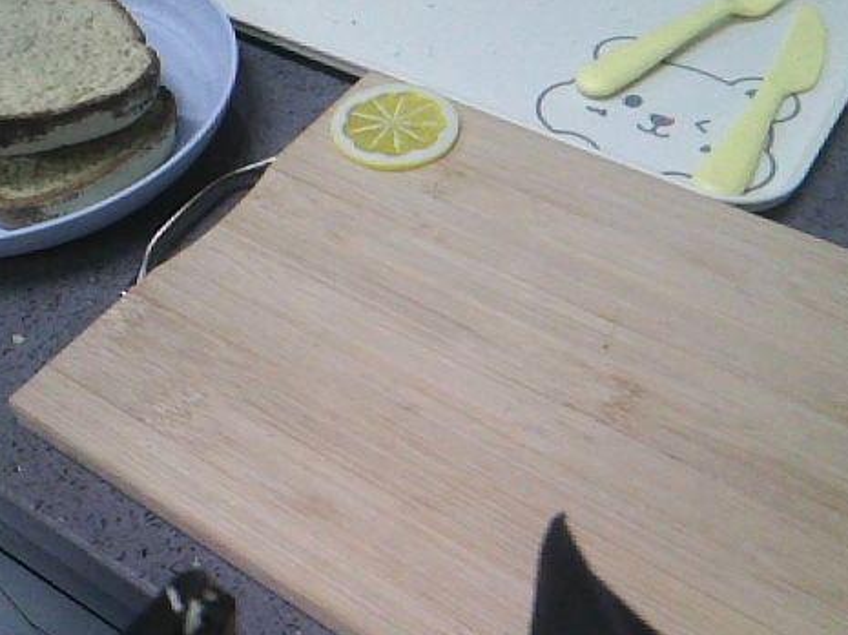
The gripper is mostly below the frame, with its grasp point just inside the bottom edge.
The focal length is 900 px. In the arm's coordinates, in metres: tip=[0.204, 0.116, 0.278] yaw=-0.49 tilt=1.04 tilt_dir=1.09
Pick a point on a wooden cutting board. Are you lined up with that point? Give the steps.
Wooden cutting board: at (391, 369)
Where the gripper would land, going straight down: below the picture
Offset right in the picture ~ 0.004 m
Offset up in the picture ~ 0.165 m
Picture right, in the arm's axes = (cos(yaw), sin(yaw)) = (cos(-0.49), sin(-0.49)) = (0.882, -0.471)
Picture up, in the arm's axes = (-sin(yaw), cos(yaw)) = (0.471, 0.882)
Move = offset right * picture right + offset up * picture up = 0.004 * (0.882, -0.471) + 0.165 * (0.471, 0.882) = (0.081, 0.144) m
New position = tip + move = (0.204, 0.116) + (0.081, 0.144) = (0.285, 0.260) m
Length of the move = sqrt(0.081**2 + 0.144**2) = 0.165 m
Lined up (within 0.02 m)? 0.165 >= 0.02, so no
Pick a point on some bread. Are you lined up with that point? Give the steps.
Bread: at (10, 59)
Where the gripper would land, going straight down: below the picture
Offset right in the picture ~ -0.153 m
Offset up in the picture ~ 0.302 m
Picture right, in the arm's axes = (cos(yaw), sin(yaw)) = (cos(-0.49), sin(-0.49)) = (0.882, -0.471)
Picture up, in the arm's axes = (-sin(yaw), cos(yaw)) = (0.471, 0.882)
Move = offset right * picture right + offset up * picture up = -0.153 * (0.882, -0.471) + 0.302 * (0.471, 0.882) = (0.007, 0.338) m
New position = tip + move = (0.204, 0.116) + (0.007, 0.338) = (0.211, 0.454) m
Length of the move = sqrt(0.007**2 + 0.338**2) = 0.338 m
Lined up (within 0.02 m)? 0.338 >= 0.02, so no
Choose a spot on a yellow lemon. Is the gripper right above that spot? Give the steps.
Yellow lemon: at (394, 126)
Where the gripper would land, going straight down: below the picture
Offset right in the picture ~ 0.010 m
Offset up in the picture ~ 0.300 m
Picture right, in the arm's axes = (cos(yaw), sin(yaw)) = (cos(-0.49), sin(-0.49)) = (0.882, -0.471)
Picture up, in the arm's axes = (-sin(yaw), cos(yaw)) = (0.471, 0.882)
Move = offset right * picture right + offset up * picture up = 0.010 * (0.882, -0.471) + 0.300 * (0.471, 0.882) = (0.150, 0.260) m
New position = tip + move = (0.204, 0.116) + (0.150, 0.260) = (0.354, 0.376) m
Length of the move = sqrt(0.150**2 + 0.260**2) = 0.300 m
Lined up (within 0.02 m)? 0.300 >= 0.02, so no
